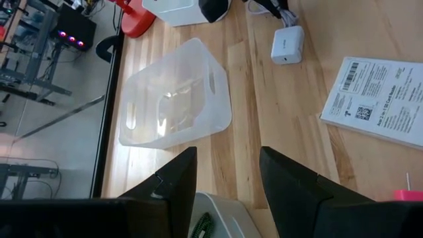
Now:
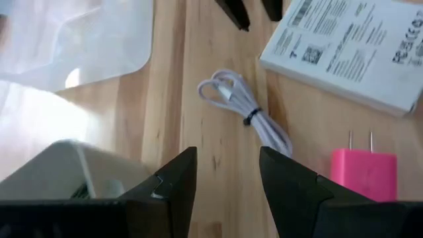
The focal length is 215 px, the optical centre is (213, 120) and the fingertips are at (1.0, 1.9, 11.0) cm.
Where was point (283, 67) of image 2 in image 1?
[340, 123]
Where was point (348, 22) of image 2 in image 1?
[390, 84]
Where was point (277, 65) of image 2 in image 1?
[335, 122]
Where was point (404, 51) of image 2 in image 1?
out of view
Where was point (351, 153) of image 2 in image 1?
[409, 192]
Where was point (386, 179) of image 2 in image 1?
out of view
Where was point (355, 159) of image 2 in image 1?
[414, 198]
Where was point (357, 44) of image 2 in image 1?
[401, 102]
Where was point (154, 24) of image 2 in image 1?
[230, 91]
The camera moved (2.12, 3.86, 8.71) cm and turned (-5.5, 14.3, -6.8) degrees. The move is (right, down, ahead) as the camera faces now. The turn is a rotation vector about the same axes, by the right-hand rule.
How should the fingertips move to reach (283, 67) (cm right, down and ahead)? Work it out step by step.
Same point in image 1: (340, 123)
Lens distortion: small
Without the rotation = (340, 123) rotated by (5.5, -14.3, 6.8) degrees = (276, 114)
Shift in y = 114 − 67 = 47 px
Pixels from centre = 114 − 120 = -6 px
Depth = (focal length × move down − pixels from centre × move ahead) ÷ shift = (215 × 3.86 − (-6) × 8.71) ÷ 47 = (829.9 − (-52.26)) ÷ 47 = 882.16 ÷ 47 = 18.8 cm
Right of the camera = (x − centre x) × depth ÷ focal length = (283 − 213) × 18.8 ÷ 215 = 6.1 cm
Down from the camera = (y − centre y) × depth ÷ focal length = (67 − 120) × 18.8 ÷ 215 = -4.6 cm
From the fingertips = (right, down, depth) − fingertips = (6.1, -4.6, 18.8) − (1.0, 1.9, 11.0) = (5.1, -6.5, 7.8) cm
Is that point where the fingertips would close? no
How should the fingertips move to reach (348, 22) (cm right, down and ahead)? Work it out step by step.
Same point in image 1: (390, 84)
Lens distortion: small
Without the rotation = (390, 84) rotated by (5.5, -14.3, 6.8) degrees = (319, 85)
Shift in y = 85 − 22 = 63 px
Pixels from centre = 85 − 120 = -35 px
Depth = (focal length × move down − pixels from centre × move ahead) ÷ shift = (215 × 3.86 − (-35) × 8.71) ÷ 63 = (829.9 − (-304.85)) ÷ 63 = 1134.75 ÷ 63 = 18.0 cm
Right of the camera ≈ 11.5 cm
Down from the camera ≈ -8.4 cm
From the fingertips = (right, down, depth) − fingertips = (11.5, -8.4, 18.0) − (1.0, 1.9, 11.0) = (10.5, -10.3, 7.0) cm
Is that point where the fingertips would close? no
